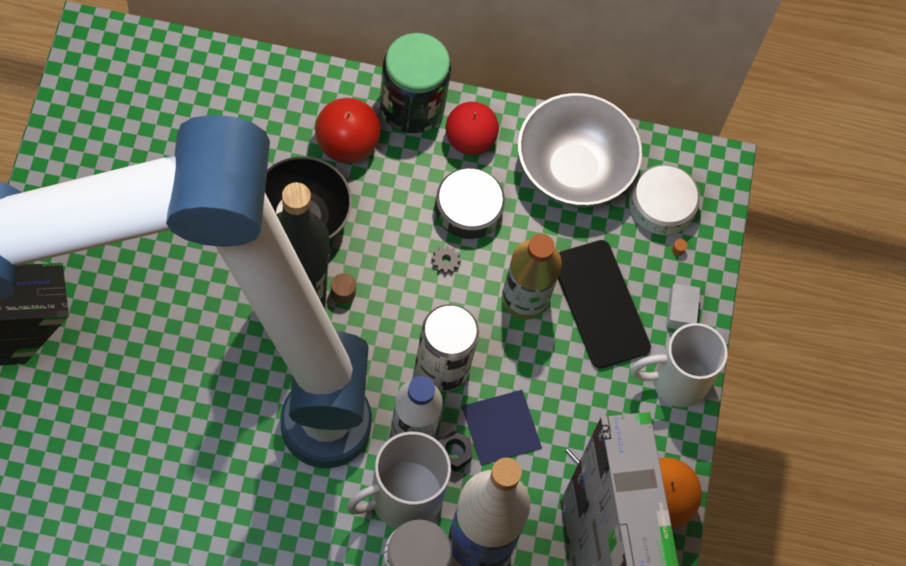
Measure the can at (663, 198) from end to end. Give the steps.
Actual size: about 8.9 cm
Edges: (648, 230), (679, 168)
Apparent size = sqrt((679 - 648)^2 + (230 - 168)^2) = 69 px
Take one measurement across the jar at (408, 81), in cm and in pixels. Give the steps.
Actual size: about 8.1 cm
Edges: (381, 79), (448, 86)
Apparent size = sqrt((448 - 381)^2 + (86 - 79)^2) = 67 px
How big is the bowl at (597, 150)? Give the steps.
Actual size: about 15.3 cm
Edges: (519, 150), (641, 150)
Apparent size = 641 - 519 = 122 px
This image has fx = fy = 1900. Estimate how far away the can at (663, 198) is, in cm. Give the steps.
Distance from the camera = focal length * actual size / apparent size = 1900 * 8.9 / 69 = 245.1 cm
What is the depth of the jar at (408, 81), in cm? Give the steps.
Distance from the camera = focal length * actual size / apparent size = 1900 * 8.1 / 67 = 229.7 cm
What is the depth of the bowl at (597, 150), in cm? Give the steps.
Distance from the camera = focal length * actual size / apparent size = 1900 * 15.3 / 122 = 238.3 cm
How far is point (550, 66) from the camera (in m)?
2.831
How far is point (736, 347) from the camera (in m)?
3.075
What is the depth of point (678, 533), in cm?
223.0
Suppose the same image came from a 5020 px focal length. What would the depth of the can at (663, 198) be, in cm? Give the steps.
Distance from the camera = focal length * actual size / apparent size = 5020 * 8.9 / 69 = 647.5 cm
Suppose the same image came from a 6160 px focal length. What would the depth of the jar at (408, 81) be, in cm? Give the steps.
Distance from the camera = focal length * actual size / apparent size = 6160 * 8.1 / 67 = 744.7 cm
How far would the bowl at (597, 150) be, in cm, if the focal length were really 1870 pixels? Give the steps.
Distance from the camera = focal length * actual size / apparent size = 1870 * 15.3 / 122 = 234.5 cm
